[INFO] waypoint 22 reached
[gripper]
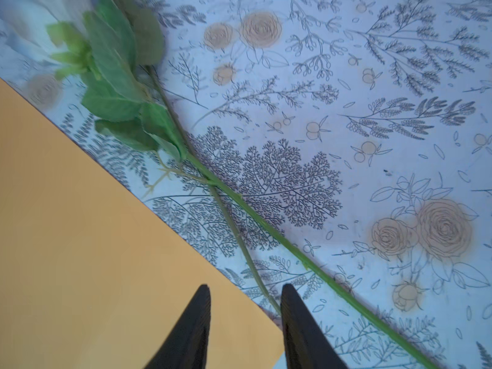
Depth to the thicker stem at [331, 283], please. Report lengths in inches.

around 6.0 inches

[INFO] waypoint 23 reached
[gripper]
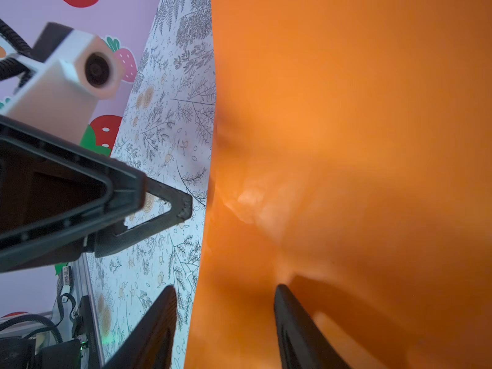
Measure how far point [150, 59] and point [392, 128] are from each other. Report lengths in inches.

around 17.2 inches

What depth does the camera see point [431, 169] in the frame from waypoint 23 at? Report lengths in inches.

around 2.8 inches

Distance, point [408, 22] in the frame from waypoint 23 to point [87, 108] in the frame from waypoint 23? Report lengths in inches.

around 6.0 inches

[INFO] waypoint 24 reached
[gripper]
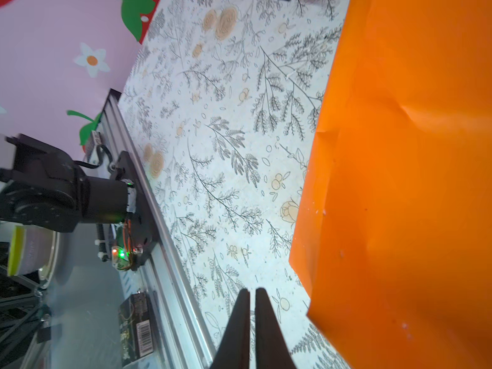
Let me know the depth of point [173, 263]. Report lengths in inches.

around 10.3 inches

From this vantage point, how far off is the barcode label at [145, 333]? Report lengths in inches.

around 9.8 inches

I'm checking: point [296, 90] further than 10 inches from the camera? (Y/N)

N

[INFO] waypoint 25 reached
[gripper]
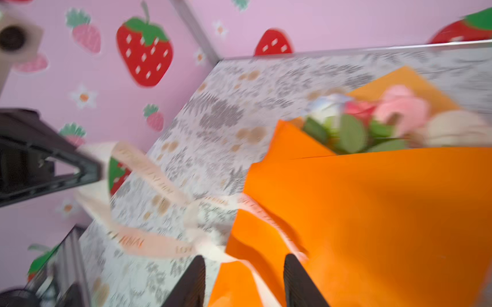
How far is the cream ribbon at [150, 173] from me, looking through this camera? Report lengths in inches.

around 7.5 inches

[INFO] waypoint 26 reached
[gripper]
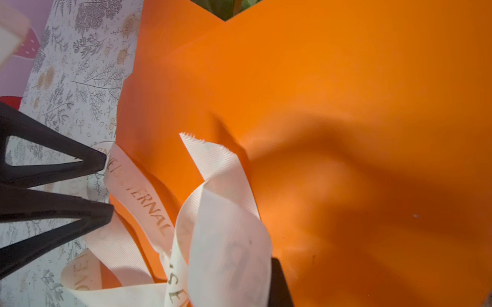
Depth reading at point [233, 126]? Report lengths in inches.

around 5.5 inches

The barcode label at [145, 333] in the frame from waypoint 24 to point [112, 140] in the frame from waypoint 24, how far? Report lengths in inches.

around 14.5 inches

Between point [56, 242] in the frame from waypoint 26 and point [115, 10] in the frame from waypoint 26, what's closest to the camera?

point [56, 242] in the frame from waypoint 26

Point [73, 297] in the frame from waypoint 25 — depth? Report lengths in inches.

around 16.6 inches

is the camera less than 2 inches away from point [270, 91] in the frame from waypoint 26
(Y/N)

N

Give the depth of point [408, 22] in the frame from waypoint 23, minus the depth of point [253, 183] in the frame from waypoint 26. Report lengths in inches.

-2.1 inches

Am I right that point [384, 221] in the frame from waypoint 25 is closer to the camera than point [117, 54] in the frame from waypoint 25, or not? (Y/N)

Y

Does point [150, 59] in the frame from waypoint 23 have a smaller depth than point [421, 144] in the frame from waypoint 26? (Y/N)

N

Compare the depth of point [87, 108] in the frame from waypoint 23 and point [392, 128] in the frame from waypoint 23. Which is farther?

point [87, 108] in the frame from waypoint 23

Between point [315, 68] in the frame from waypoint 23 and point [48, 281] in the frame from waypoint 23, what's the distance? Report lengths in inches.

around 30.3 inches

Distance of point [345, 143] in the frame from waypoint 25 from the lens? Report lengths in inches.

around 10.4 inches

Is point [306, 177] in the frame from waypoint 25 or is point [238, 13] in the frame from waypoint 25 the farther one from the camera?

point [238, 13] in the frame from waypoint 25

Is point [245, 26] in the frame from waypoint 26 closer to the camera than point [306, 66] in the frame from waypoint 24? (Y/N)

Y

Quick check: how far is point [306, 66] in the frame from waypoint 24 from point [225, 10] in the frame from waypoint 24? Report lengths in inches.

around 6.3 inches

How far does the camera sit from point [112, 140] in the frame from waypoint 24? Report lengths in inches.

around 18.1 inches

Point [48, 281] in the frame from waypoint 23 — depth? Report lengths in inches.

around 20.4 inches

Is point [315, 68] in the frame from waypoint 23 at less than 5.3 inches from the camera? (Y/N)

Y

